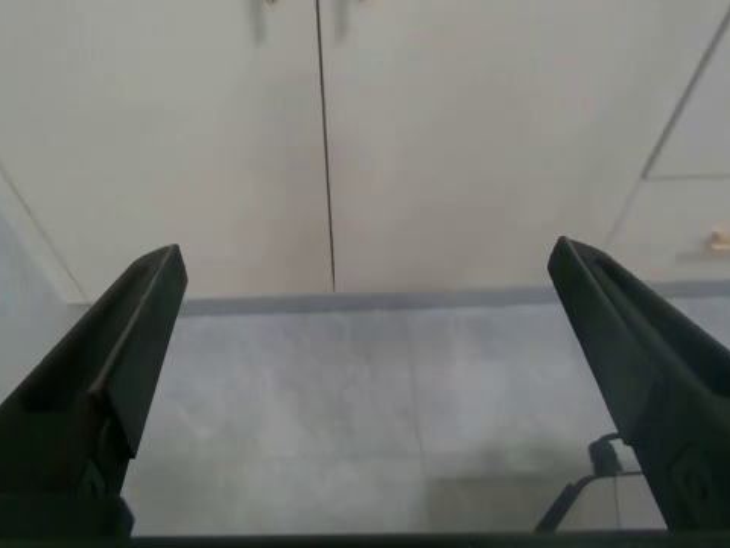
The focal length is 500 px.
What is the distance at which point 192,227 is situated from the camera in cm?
64.4

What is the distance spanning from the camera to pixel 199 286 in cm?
73.6

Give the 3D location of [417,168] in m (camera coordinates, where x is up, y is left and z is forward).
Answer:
(0.126, -0.061, 0.597)

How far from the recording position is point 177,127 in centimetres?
53.1

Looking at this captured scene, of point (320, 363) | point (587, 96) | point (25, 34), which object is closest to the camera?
point (25, 34)

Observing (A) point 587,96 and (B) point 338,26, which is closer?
(B) point 338,26

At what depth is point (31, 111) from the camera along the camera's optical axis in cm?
50.5

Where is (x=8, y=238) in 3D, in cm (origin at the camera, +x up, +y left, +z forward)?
(4.8, 47.7, 62.3)

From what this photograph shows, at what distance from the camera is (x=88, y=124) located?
0.520 meters

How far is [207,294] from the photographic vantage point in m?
0.747

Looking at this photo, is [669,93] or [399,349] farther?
[399,349]

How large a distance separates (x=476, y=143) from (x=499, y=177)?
62 mm

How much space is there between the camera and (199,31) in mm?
459

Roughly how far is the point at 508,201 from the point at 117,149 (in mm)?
480

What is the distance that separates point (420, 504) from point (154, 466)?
15.02 inches

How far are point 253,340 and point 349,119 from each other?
44.4 centimetres

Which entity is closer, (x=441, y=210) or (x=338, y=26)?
(x=338, y=26)

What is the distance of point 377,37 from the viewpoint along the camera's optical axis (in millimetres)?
477

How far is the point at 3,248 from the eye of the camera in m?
0.616

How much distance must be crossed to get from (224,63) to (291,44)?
7.0cm

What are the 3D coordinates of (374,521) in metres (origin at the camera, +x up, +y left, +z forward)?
(-0.330, -0.012, 0.654)

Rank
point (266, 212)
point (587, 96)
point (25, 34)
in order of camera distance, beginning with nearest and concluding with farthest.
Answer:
1. point (25, 34)
2. point (587, 96)
3. point (266, 212)

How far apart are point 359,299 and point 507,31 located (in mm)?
498
